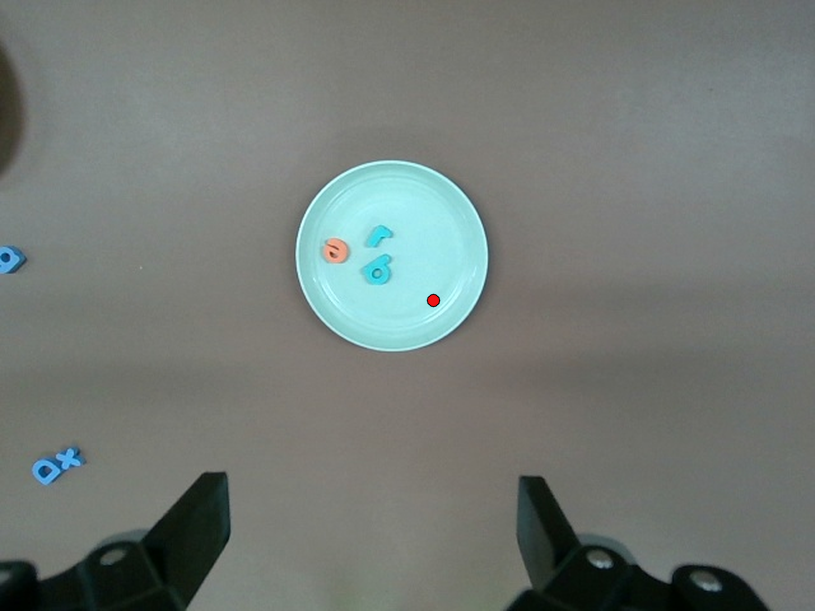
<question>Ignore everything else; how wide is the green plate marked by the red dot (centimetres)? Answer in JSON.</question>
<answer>{"estimate_cm": 19.9}</answer>
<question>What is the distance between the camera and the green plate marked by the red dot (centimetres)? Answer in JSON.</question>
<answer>{"estimate_cm": 53.9}</answer>
